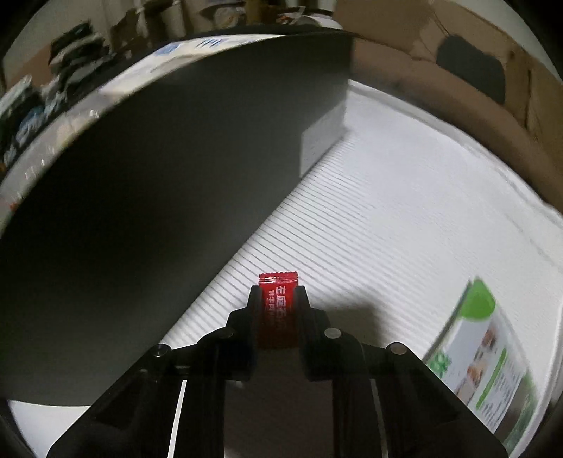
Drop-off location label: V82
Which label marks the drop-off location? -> The drop-off location is labelled V82.
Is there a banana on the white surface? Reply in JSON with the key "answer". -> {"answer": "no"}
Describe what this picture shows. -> A black gripper is positioned around a small red item on a white ribbed surface, with a large dark-sided object on the left and a green and white item on the right.
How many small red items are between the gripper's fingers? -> Just one
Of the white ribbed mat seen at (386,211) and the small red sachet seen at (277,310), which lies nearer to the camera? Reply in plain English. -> Of the two, the white ribbed mat seen at (386,211) and the small red sachet seen at (277,310), the one nearest the camera is the small red sachet.
